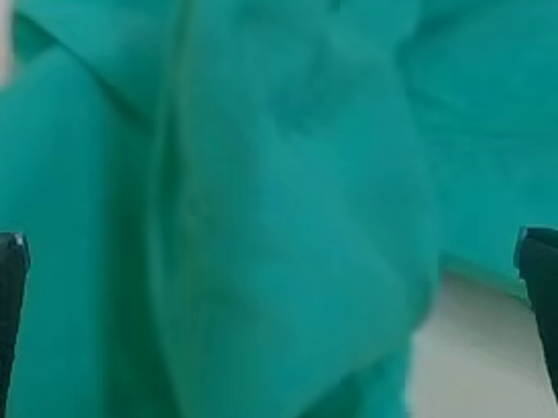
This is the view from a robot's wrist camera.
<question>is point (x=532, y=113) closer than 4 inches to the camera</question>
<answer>no</answer>
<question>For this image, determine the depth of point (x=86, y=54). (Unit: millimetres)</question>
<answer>175 millimetres</answer>
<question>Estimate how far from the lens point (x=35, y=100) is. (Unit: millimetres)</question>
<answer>171 millimetres</answer>
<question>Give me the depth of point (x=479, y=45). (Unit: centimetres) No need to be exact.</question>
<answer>20 centimetres</answer>
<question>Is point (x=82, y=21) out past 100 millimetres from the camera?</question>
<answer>yes</answer>
